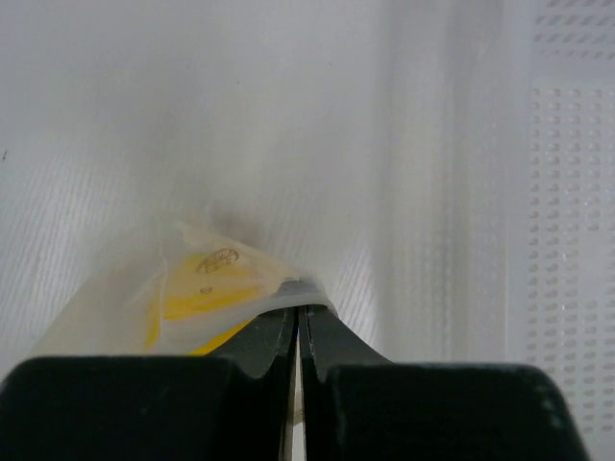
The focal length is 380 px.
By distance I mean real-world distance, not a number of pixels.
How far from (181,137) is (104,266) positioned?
97 mm

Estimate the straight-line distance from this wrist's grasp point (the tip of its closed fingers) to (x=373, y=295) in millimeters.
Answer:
125

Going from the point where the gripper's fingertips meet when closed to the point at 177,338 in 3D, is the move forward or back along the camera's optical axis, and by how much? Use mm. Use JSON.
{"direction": "forward", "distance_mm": 77}

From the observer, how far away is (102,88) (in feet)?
0.775

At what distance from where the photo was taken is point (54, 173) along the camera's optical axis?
0.773ft

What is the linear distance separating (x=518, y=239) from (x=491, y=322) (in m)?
0.063

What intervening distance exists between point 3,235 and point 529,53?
370 mm

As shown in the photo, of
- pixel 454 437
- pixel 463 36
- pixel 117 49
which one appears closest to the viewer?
pixel 454 437

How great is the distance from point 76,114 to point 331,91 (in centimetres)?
16.4

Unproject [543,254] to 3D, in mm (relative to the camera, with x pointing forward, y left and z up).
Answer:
(271, -172, -15)

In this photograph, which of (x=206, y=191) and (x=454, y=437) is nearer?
(x=454, y=437)

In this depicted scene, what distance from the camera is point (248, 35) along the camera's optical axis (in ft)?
0.802

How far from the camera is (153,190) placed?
0.795 ft

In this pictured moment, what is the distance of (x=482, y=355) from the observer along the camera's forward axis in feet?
0.884

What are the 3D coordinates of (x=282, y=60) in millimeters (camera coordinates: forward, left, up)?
(248, 17, 114)

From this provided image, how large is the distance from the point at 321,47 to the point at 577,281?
9.84 inches

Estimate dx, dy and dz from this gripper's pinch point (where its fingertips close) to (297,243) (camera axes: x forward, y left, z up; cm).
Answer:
(10.5, 0.3, 1.4)

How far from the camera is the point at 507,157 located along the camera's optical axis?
26.4 centimetres

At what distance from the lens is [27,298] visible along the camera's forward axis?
237 millimetres

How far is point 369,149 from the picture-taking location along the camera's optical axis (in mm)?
256

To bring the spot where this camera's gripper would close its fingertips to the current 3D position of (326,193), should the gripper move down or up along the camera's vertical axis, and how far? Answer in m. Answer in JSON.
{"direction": "up", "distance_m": 0.047}

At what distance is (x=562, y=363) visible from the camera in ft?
0.911

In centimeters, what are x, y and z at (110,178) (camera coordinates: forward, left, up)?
(23.9, 12.6, 3.6)

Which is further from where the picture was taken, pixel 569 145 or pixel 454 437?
pixel 569 145

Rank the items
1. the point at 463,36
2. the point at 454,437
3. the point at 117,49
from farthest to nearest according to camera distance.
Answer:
1. the point at 463,36
2. the point at 117,49
3. the point at 454,437

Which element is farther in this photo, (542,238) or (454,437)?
(542,238)

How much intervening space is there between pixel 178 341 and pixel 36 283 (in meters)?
0.101
